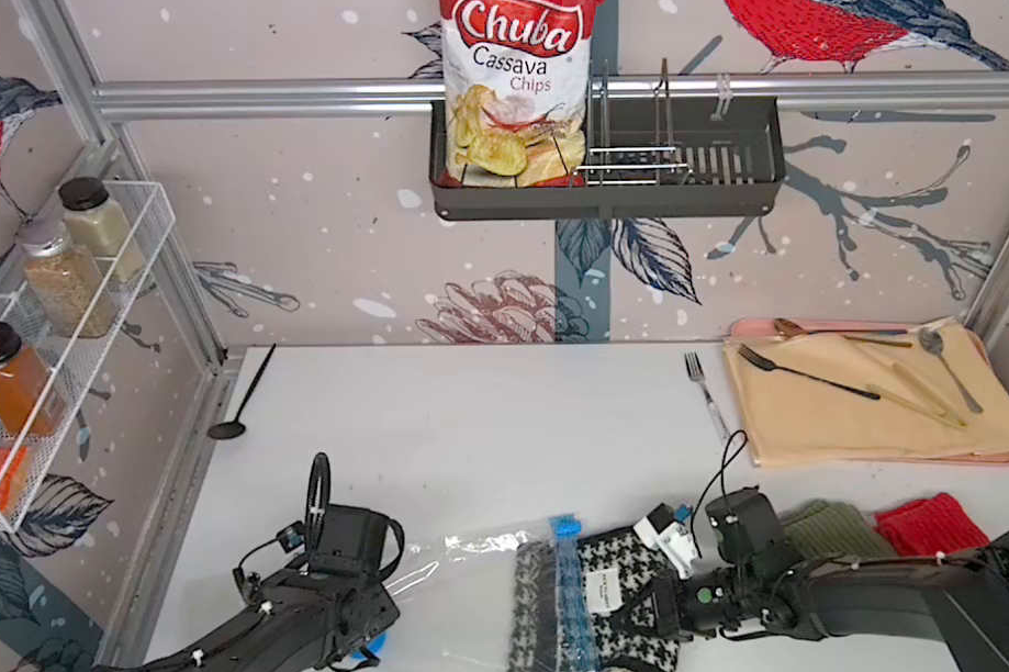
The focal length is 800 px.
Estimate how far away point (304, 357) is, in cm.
123.3
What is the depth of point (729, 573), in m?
0.830
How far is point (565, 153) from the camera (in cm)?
90.5
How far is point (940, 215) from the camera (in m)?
1.136
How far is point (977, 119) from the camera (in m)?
1.029
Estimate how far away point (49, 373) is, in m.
0.720
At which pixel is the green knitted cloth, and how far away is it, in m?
(832, 535), 0.967 m
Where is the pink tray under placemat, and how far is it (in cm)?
(758, 329), 124.1 cm
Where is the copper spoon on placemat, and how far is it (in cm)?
(789, 329), 124.0 cm
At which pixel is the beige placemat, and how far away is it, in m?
(931, 392), 1.167 m
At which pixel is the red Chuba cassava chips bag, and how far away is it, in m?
(515, 21), 0.797 m
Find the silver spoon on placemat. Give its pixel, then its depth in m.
(930, 338), 1.228 m
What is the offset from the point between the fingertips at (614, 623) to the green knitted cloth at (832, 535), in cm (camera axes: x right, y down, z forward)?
27.0, -9.0, 6.4
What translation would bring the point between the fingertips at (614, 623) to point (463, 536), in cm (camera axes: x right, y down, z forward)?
-18.1, -8.3, 9.7
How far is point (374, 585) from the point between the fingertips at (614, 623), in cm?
27.0
